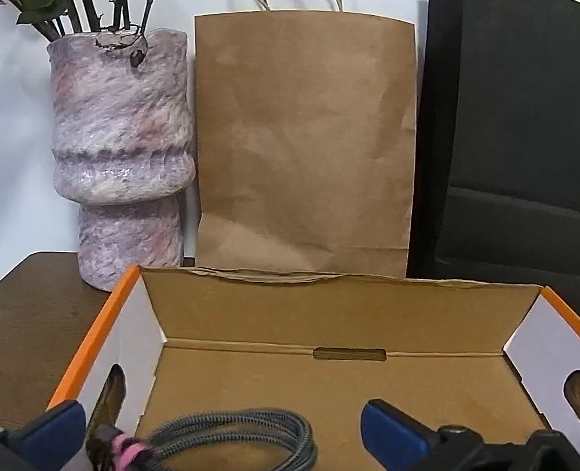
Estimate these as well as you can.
Q: Tell which is farther away: the surface at column 324, row 313 or the surface at column 18, row 221.
A: the surface at column 18, row 221
Q: Tell me how far into the scene the surface at column 113, row 185 sits, measured from the camera.
A: 33.0 centimeters
Q: Say how much deeper the surface at column 429, row 207 sits than the surface at column 404, row 296.
A: 7.3 centimeters
Q: By how much does the camera's distance to the surface at column 203, row 109 exceed its distance to the surface at column 73, row 15?
A: 10.3 centimeters
Q: What distance is there between the surface at column 73, row 15 and the surface at column 324, row 313?
A: 30.8 centimeters
Q: Distance, the surface at column 404, row 296 to the surface at column 18, row 221?
A: 46.5 centimeters
